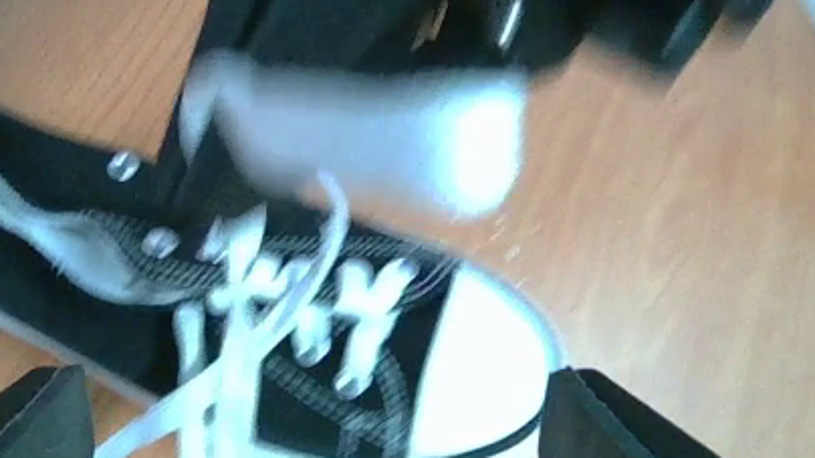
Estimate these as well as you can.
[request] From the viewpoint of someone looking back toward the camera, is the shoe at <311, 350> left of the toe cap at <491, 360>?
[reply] No
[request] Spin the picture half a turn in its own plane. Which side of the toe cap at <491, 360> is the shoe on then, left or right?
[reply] Right
